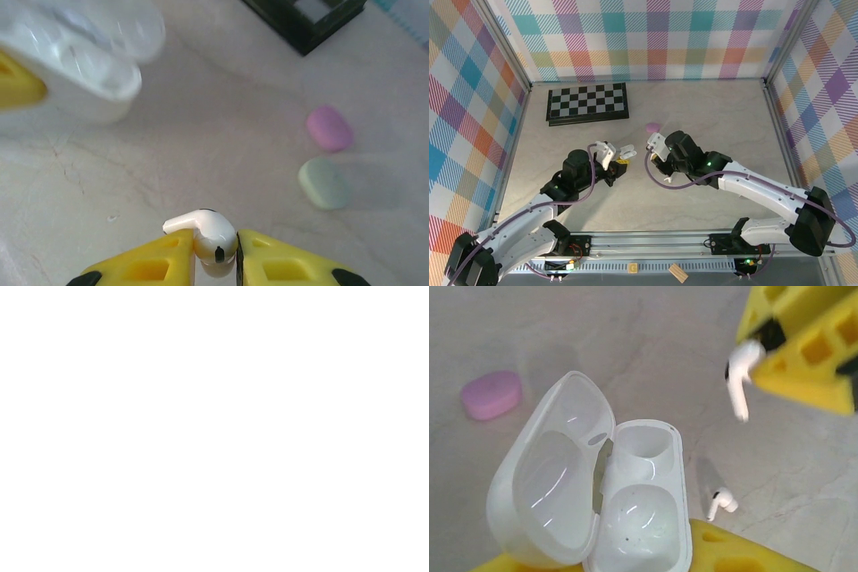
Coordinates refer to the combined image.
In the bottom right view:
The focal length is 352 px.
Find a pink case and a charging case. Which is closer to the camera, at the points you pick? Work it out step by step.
Pink case: at (491, 394), depth ≈ 33.6 cm
Charging case: at (638, 517), depth ≈ 7.6 cm
Compare the depths: 7.6 < 33.6
Answer: charging case
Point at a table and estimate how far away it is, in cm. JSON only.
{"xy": [579, 310], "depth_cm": 50.5}
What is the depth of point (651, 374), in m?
0.422
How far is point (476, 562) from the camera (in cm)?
25.2
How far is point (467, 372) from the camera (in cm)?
38.9
